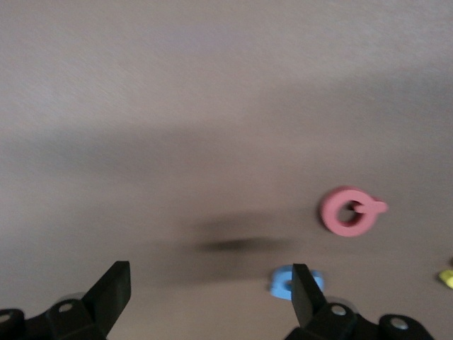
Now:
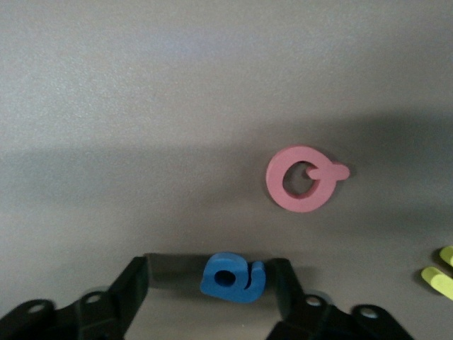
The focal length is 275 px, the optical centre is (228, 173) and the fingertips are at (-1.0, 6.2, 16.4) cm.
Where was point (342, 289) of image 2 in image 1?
[370, 289]
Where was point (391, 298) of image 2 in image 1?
[415, 294]
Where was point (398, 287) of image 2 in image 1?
[421, 285]
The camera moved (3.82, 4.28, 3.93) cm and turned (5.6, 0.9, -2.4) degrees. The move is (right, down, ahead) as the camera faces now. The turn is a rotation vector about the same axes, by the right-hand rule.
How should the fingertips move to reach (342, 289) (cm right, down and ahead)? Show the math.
In image 1: (370, 289)
Lens distortion: small
Corrected for the turn = (370, 289) rotated by (-5.6, -0.9, 2.4) degrees = (366, 327)
Parallax in y = 327 − 289 = 38 px
Pixels from centre = 327 − 173 = 154 px
Depth = (focal length × move down − pixels from centre × move ahead) / parallax = (275 × 4.28 − 154 × 3.93) / 38 = (1177 − 605.22) / 38 = 571.78 / 38 = 15.0 cm
Right of the camera = (x − centre x) × depth / focal length = (342 − 228) × 15.0 / 275 = 6.2 cm
Down from the camera = (y − centre y) × depth / focal length = (289 − 173) × 15.0 / 275 = 6.3 cm
Offset = (right, down, depth) − fingertips = (6.2, 6.3, 15.0) − (-1.0, 6.2, 16.4) = (7.2, 0.1, -1.4) cm
Between the fingers? no
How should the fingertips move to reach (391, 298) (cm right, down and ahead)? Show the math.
In image 1: (415, 294)
Lens distortion: small
Corrected for the turn = (415, 294) rotated by (-5.6, -0.9, 2.4) degrees = (412, 334)
Parallax in y = 334 − 298 = 36 px
Pixels from centre = 334 − 173 = 161 px
Depth = (focal length × move down − pixels from centre × move ahead) / parallax = (275 × 4.28 − 161 × 3.93) / 36 = (1177 − 632.73) / 36 = 544.27 / 36 = 15.1 cm
Right of the camera = (x − centre x) × depth / focal length = (391 − 228) × 15.1 / 275 = 9.0 cm
Down from the camera = (y − centre y) × depth / focal length = (298 − 173) × 15.1 / 275 = 6.9 cm
Offset = (right, down, depth) − fingertips = (9.0, 6.9, 15.1) − (-1.0, 6.2, 16.4) = (10.0, 0.7, -1.3) cm
Between the fingers? no
